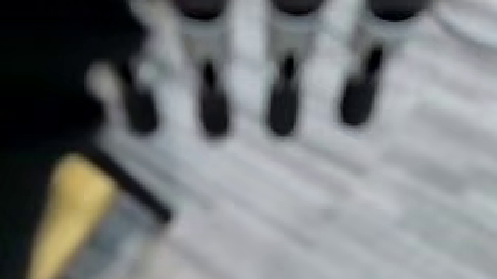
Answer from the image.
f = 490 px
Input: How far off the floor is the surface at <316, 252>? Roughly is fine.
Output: 0 cm
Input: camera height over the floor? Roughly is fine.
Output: 65 cm
